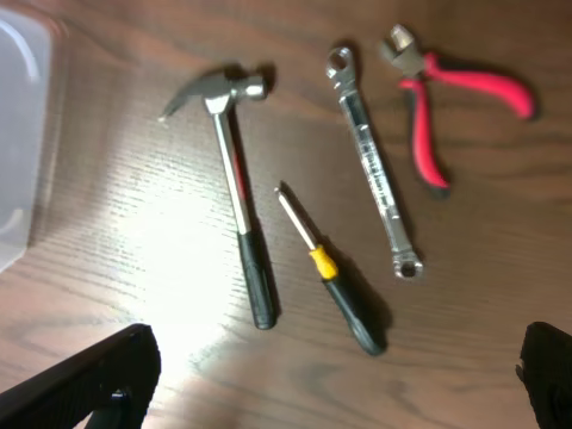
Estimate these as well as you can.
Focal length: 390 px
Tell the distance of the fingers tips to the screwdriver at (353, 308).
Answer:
188 mm
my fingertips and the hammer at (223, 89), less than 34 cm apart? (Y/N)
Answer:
Y
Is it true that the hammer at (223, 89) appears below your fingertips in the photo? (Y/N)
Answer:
N
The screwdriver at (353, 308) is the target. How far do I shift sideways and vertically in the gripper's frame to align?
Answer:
14 mm to the right; 107 mm down
